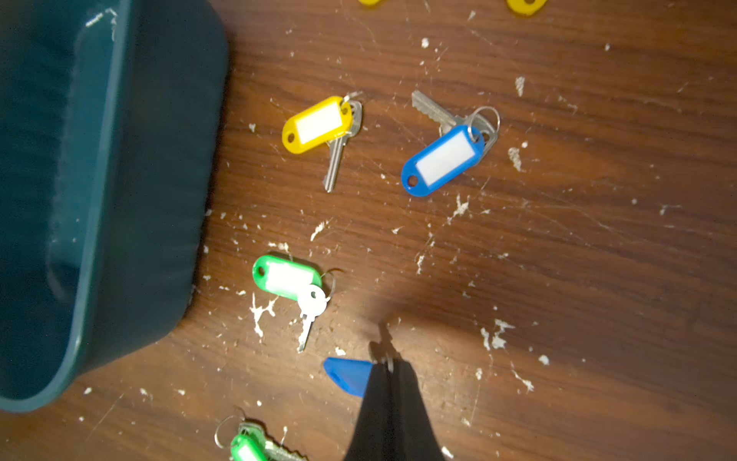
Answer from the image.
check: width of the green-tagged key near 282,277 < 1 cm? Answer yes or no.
No
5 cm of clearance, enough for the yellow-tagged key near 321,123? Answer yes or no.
Yes
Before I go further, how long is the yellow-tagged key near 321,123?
Best guess, 4.9 cm.
